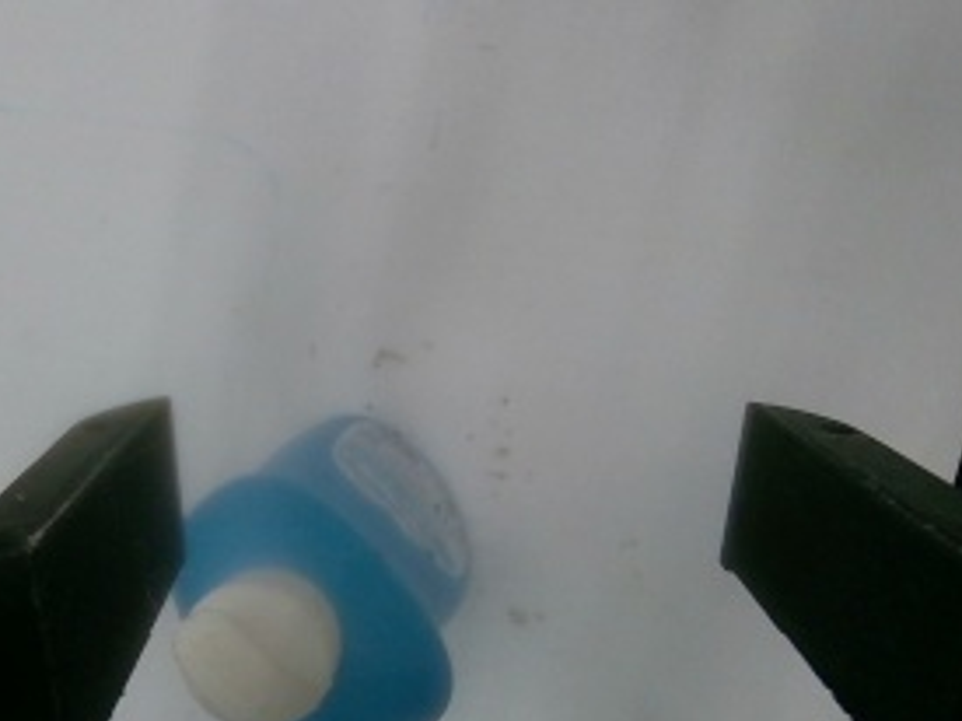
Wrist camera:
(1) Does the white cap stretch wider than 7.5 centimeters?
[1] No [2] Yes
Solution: 1
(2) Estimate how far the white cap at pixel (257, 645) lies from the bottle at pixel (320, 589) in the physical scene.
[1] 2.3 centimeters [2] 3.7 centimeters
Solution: 1
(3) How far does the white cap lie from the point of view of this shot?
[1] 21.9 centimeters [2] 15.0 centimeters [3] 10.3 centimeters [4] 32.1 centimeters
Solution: 2
